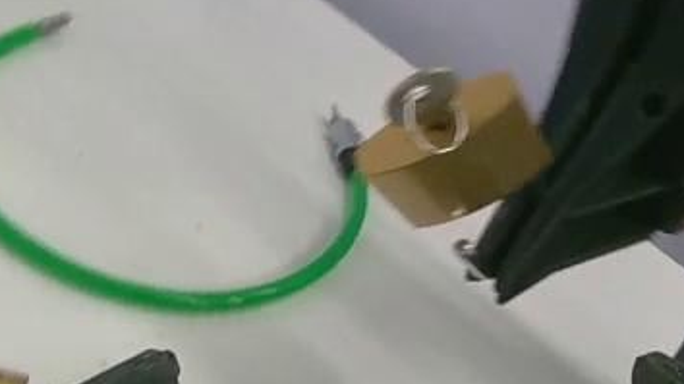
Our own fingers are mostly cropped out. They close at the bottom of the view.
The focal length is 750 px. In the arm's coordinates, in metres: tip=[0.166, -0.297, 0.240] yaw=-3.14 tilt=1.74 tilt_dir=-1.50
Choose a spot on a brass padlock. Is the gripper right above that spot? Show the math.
Brass padlock: pixel (460, 147)
Going straight down, the gripper lands: below the image
Error right in the image ≈ 0.009 m
Error up in the image ≈ 0.068 m
Image right, in the arm's axes = (cos(yaw), sin(yaw)) = (cos(-3.14), sin(-3.14)) = (-1.000, -0.002)
Image up, in the arm's axes = (-sin(yaw), cos(yaw)) = (0.002, -1.000)
Move = error right * image right + error up * image up = 0.009 * (-1.000, -0.002) + 0.068 * (0.002, -1.000) = (-0.009, -0.068) m
New position = tip + move = (0.166, -0.297) + (-0.009, -0.068) = (0.157, -0.365) m
Length of the move = sqrt((-0.009)^2 + (-0.068)^2) = 0.069 m
Lined up (within 0.02 m)? 0.069 >= 0.02, so no
